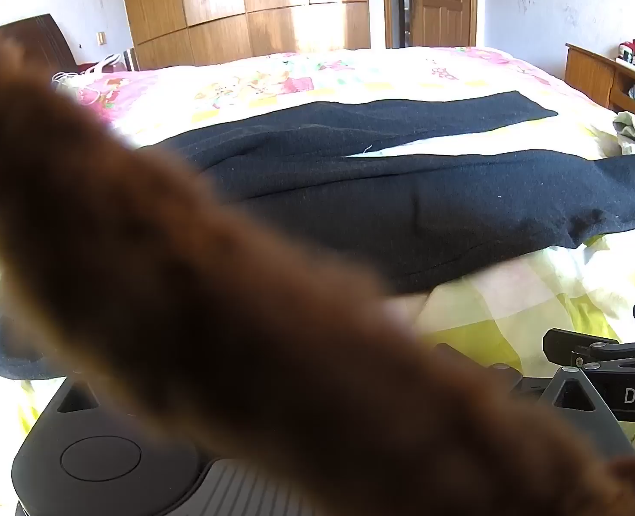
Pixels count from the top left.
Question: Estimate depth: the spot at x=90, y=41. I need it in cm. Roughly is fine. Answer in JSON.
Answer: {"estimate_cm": 118}

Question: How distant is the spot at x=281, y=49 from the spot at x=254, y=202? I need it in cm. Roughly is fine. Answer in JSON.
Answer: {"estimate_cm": 217}

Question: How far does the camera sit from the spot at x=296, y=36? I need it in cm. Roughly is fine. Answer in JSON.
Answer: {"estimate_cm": 186}

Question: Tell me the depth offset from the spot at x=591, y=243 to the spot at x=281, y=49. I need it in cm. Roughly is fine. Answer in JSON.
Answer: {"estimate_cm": 169}

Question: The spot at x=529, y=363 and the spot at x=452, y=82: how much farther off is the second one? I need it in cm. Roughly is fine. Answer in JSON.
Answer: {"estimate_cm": 42}

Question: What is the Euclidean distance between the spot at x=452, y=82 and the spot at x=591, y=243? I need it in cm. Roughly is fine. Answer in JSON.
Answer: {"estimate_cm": 51}

